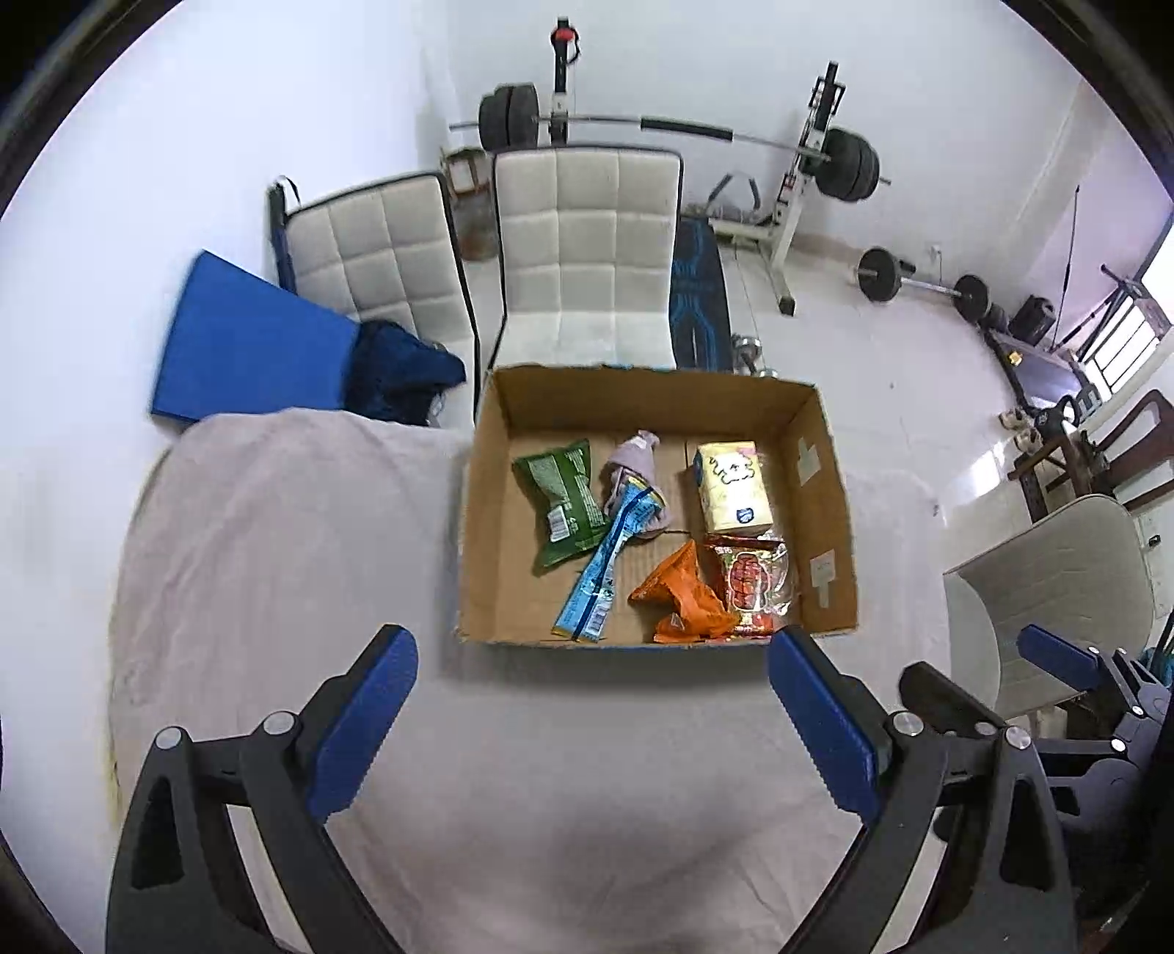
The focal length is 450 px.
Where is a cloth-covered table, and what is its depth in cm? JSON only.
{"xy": [279, 558], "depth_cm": 43.3}
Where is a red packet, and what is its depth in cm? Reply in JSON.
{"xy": [752, 587], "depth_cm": 40.6}
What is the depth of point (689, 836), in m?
0.332
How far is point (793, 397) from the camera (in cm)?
42.9
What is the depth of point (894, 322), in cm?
169.9
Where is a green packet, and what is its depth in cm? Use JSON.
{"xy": [560, 500], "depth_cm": 42.3}
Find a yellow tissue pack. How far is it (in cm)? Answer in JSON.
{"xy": [734, 487], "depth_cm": 42.5}
